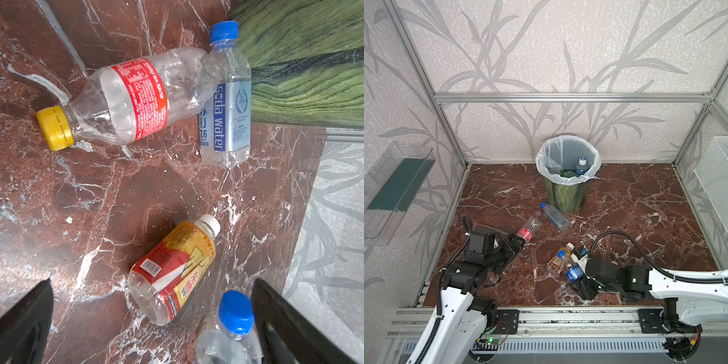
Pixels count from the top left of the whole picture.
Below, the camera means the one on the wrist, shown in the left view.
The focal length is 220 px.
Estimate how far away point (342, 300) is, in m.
0.638
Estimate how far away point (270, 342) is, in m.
0.081
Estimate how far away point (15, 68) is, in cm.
16.0
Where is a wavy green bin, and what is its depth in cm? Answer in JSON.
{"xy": [347, 58], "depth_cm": 21.4}
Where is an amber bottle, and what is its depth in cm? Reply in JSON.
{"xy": [172, 270], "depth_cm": 22.9}
